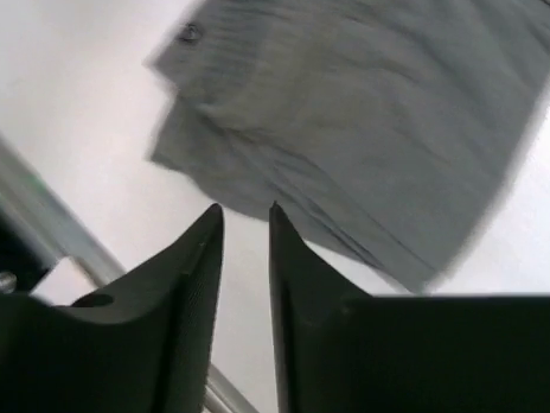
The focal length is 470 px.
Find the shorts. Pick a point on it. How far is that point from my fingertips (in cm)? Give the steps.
Where the fingertips would meet: at (247, 206), depth ≈ 14.9 cm
Shorts: at (383, 72), depth ≈ 33.0 cm
Ahead = object depth - fingertip depth = 33.0 - 14.9 = 18.1 cm
Right of the fingertips ≈ 8.9 cm
Down from the fingertips ≈ -7.4 cm
Distance = √(ahead² + right² + down²) = √(18.1² + 8.9² + (-7.4)²) = 21.5 cm
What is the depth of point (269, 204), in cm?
35.4
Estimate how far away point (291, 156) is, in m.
0.35
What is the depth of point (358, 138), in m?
0.34
